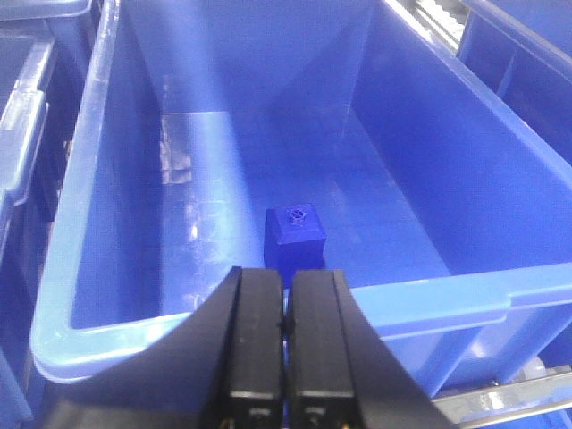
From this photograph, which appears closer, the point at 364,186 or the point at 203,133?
the point at 364,186

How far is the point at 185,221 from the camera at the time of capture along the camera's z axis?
488 millimetres

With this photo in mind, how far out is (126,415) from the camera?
5.6cm

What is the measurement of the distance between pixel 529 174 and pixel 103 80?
14.02 inches

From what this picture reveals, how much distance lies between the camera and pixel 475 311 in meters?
0.231

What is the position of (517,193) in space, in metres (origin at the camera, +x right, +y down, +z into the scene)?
(0.197, -0.001, 0.362)

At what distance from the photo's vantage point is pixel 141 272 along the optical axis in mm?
421

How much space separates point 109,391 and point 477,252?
0.413 m

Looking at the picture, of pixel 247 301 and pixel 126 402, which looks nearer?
pixel 126 402

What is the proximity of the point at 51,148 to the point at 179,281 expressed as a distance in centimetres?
16.4

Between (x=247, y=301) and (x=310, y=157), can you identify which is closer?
(x=247, y=301)

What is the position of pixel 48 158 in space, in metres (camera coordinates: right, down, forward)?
(-0.186, -0.030, 0.364)

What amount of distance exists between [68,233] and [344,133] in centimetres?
45.5

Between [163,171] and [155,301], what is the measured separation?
0.645 ft

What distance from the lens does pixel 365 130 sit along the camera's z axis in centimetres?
63.8

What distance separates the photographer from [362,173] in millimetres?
570

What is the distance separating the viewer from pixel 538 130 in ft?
1.702

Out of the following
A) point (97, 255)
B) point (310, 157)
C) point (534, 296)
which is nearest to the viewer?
point (534, 296)

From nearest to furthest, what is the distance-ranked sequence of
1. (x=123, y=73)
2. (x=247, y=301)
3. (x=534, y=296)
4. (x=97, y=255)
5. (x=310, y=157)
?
(x=247, y=301) < (x=534, y=296) < (x=97, y=255) < (x=123, y=73) < (x=310, y=157)

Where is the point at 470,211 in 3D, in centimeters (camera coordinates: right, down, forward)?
(18.4, 1.5, 42.0)

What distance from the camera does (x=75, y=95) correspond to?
48.5 cm

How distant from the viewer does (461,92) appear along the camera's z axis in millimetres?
422
